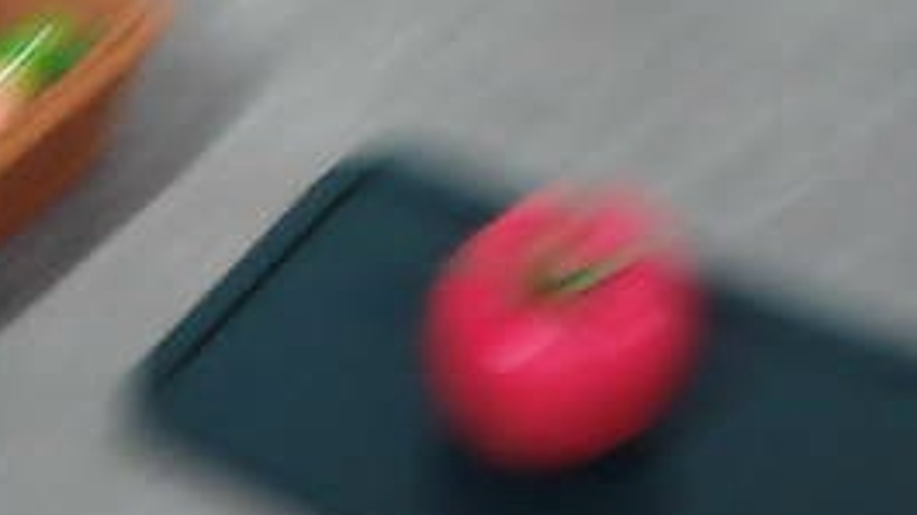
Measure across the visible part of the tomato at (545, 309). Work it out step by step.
True span ≈ 8.0 cm
Edges: (490, 222), (628, 437)
Span in the image = √((628 − 490)² + (437 − 222)²) = 255 px
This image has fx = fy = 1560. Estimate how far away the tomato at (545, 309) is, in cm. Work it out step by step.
Depth = focal length × true span / span in the image = 1560 × 8.0 / 255 = 48.9 cm
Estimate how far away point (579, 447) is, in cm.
47.4
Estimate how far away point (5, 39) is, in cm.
62.7
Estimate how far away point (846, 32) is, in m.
0.645
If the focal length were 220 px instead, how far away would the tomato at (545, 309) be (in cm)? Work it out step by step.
Depth = focal length × true span / span in the image = 220 × 8.0 / 255 = 6.9 cm
